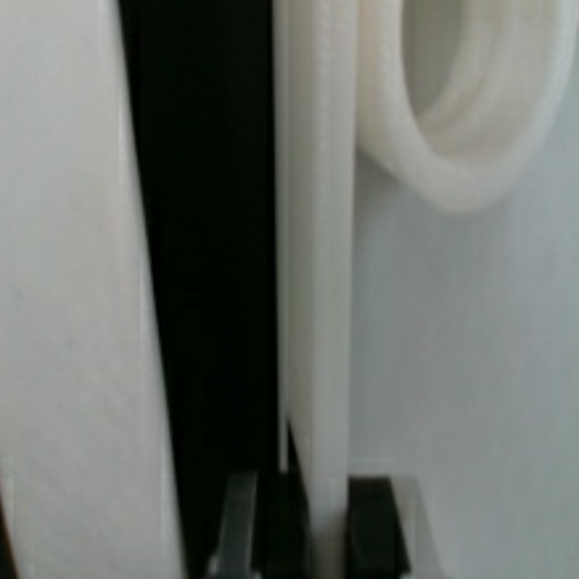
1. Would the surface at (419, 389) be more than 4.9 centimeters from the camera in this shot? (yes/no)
yes
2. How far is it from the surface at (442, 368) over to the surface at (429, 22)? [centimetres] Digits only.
4.3
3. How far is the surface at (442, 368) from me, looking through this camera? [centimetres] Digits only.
9.6
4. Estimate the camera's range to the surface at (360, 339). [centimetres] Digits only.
9.0
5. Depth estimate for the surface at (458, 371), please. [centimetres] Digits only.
9.7
